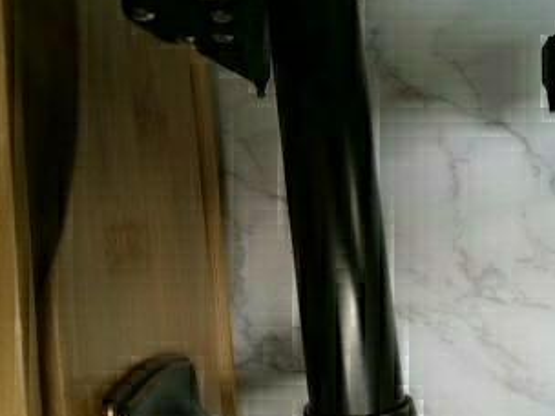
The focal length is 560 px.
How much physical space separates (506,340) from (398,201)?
63 mm

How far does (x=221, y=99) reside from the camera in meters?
0.225

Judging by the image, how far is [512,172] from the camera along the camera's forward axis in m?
0.204

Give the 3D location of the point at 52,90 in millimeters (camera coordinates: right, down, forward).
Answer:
(-43, -23, 110)

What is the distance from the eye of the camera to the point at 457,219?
20.6cm

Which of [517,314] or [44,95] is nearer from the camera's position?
[44,95]

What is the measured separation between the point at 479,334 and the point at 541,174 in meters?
0.062

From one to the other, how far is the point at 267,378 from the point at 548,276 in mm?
110

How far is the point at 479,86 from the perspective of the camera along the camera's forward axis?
207 mm

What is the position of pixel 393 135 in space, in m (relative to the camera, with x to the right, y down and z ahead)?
(0.044, -0.027, 0.212)

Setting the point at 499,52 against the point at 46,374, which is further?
the point at 499,52

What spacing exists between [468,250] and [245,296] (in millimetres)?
86

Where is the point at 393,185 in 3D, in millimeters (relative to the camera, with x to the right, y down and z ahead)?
(44, -9, 211)

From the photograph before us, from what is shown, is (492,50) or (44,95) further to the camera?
(492,50)

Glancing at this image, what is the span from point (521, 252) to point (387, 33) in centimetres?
9.5

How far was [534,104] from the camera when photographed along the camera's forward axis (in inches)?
7.99

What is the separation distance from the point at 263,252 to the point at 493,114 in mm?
101

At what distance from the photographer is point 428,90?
0.210 m

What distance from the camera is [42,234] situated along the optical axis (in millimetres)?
104

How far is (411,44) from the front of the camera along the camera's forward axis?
0.212m

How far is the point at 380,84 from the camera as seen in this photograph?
21.3 centimetres
